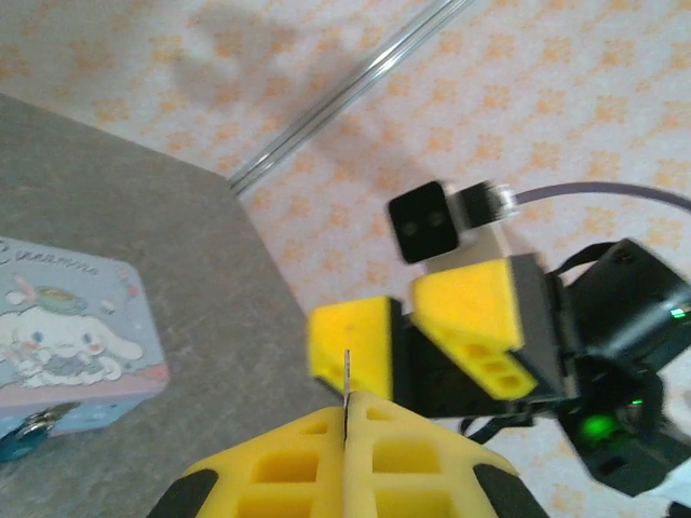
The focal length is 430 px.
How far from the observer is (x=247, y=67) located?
0.69m

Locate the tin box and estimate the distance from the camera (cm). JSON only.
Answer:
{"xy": [76, 324], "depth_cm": 31.3}

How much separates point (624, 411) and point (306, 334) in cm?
58.7

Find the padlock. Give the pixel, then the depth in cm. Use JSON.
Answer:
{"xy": [24, 440], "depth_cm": 28.6}

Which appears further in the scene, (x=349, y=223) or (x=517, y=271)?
(x=349, y=223)

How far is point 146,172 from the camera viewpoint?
668 mm

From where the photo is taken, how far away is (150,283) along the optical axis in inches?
20.61

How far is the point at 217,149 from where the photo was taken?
0.83 m

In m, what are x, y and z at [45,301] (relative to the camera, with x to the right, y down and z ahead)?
(-0.212, 0.030, 0.303)

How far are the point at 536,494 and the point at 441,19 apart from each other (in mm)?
866

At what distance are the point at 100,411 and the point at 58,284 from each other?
0.339ft

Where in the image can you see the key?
[348, 380]

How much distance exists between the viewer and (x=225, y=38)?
625 millimetres

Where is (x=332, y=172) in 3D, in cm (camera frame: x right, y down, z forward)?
(-1.7, -18.3, 88.6)

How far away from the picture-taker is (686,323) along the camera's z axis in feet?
0.75

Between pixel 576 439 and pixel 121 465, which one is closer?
pixel 576 439

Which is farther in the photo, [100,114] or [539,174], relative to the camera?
[539,174]

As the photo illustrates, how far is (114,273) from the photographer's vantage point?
375mm

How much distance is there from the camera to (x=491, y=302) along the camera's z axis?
0.14 metres

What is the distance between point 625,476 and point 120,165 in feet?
2.21
